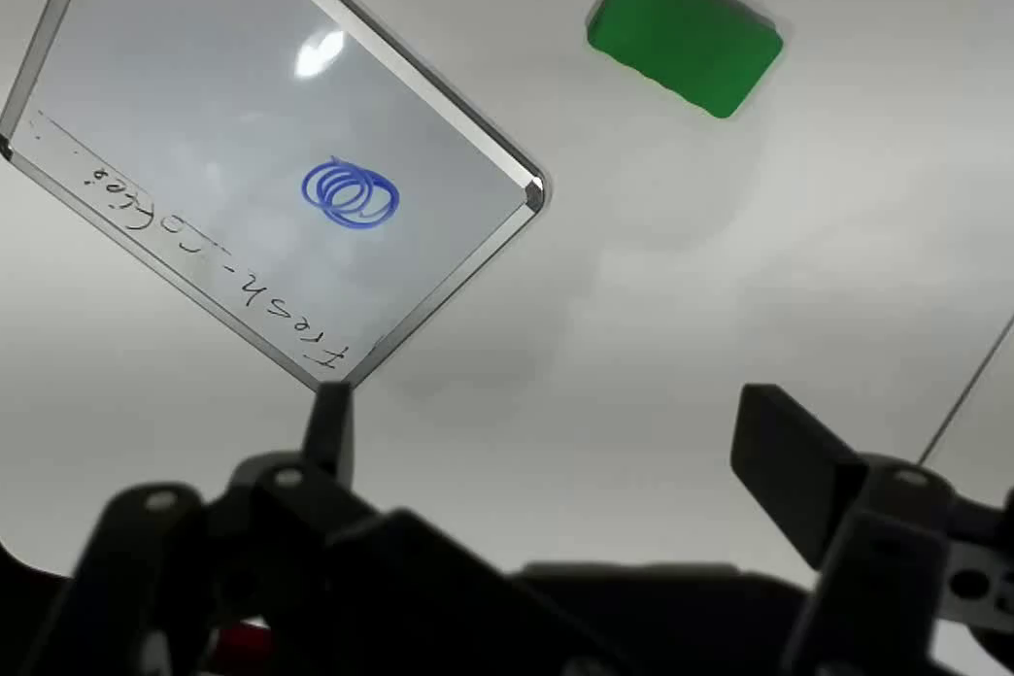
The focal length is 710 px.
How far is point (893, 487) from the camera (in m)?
0.113
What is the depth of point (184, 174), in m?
0.554
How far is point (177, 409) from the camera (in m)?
0.694
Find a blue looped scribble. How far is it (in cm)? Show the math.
Position in the image: (349, 191)
Endpoints: (308, 173), (391, 215)
Span in the image = sqrt((391 - 308)**2 + (215 - 173)**2) = 93 px
Physical span ~ 7.0 cm
Distance = focal length * physical span / span in the image = 710 * 7.0 / 93 = 53.4 cm
